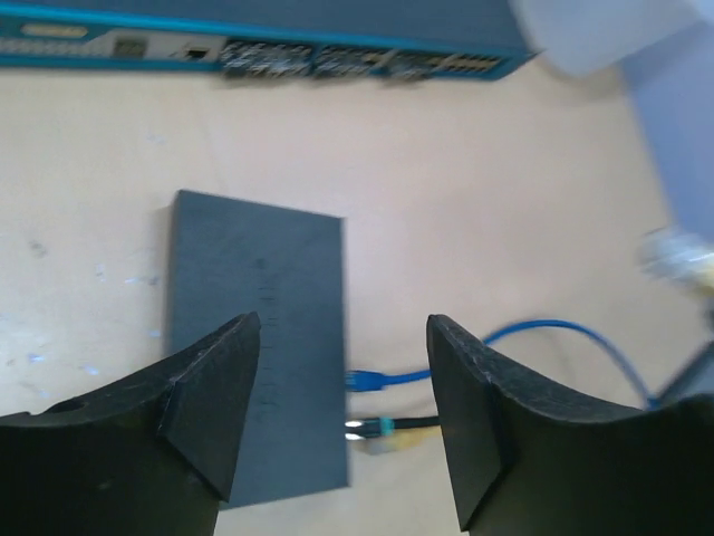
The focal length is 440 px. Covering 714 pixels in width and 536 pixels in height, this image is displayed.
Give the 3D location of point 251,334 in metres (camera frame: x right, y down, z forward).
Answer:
(-0.036, 0.020, 0.144)

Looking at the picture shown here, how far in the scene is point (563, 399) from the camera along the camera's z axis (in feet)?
0.246

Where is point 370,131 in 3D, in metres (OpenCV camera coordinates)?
(0.008, -0.109, 0.332)

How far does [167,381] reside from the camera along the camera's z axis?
8.8 centimetres

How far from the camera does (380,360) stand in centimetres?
29.7

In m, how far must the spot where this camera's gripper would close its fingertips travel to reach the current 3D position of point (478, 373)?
0.066

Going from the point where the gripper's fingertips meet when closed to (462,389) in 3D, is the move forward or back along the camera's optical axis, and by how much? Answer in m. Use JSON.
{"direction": "back", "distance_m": 0.046}

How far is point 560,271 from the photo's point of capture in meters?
0.429

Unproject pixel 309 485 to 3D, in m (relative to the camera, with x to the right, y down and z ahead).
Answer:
(-0.027, 0.113, 0.233)

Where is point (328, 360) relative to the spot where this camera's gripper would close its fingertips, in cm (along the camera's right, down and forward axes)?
(-1.2, 3.3, 10.3)

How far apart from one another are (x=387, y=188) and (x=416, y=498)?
21.9 centimetres

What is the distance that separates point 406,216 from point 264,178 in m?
0.113

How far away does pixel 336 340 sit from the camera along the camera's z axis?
0.844ft

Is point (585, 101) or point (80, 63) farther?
point (585, 101)

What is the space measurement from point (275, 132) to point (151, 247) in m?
0.111

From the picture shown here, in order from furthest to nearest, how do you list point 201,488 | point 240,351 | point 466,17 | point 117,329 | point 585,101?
1. point 585,101
2. point 466,17
3. point 117,329
4. point 240,351
5. point 201,488

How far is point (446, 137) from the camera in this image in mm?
377

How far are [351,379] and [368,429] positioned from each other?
0.033 meters

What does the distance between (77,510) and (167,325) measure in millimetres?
160

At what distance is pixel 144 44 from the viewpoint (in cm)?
22.8

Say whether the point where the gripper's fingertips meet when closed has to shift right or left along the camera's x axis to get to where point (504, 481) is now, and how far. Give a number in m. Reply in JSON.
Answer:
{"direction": "right", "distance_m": 0.031}

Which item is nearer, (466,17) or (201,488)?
(201,488)

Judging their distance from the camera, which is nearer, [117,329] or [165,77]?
[117,329]

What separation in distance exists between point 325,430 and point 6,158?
21.0 centimetres

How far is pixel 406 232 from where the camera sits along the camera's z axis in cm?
33.1

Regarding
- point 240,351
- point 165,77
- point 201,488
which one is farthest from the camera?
point 165,77

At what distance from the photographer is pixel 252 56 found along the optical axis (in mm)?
265
